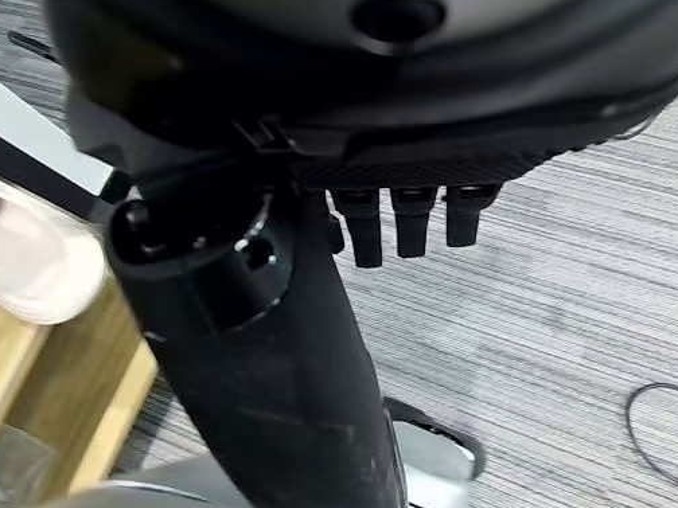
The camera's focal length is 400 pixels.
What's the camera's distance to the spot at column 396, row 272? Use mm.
Somewhere near 620 millimeters.

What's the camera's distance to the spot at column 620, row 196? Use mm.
Somewhere near 582 millimeters.

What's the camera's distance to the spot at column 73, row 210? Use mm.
Somewhere near 365 millimeters.

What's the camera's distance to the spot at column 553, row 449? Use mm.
Somewhere near 490 millimeters.

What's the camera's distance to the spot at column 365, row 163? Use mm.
Somewhere near 61 millimeters.

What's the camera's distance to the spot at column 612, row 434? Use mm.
Somewhere near 480 millimeters.

